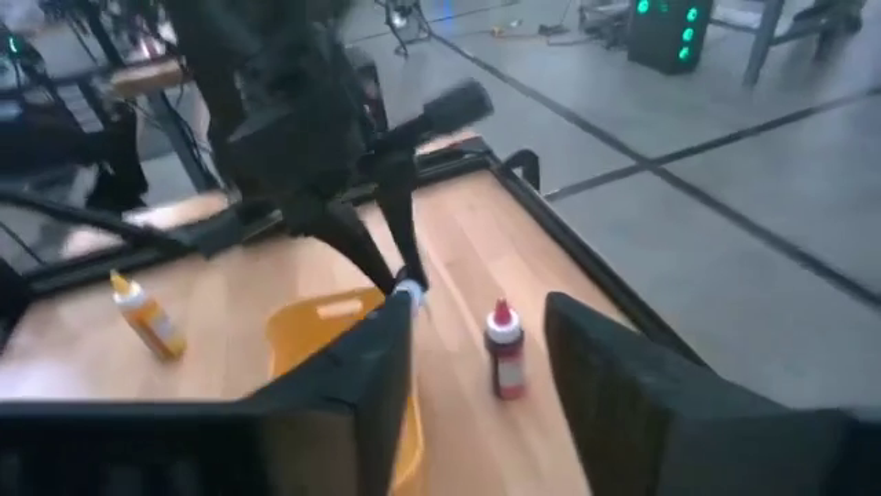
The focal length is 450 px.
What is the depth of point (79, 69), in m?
1.702
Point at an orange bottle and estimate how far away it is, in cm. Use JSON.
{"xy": [145, 316], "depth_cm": 48.4}
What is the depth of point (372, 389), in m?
0.072
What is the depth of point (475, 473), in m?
0.376
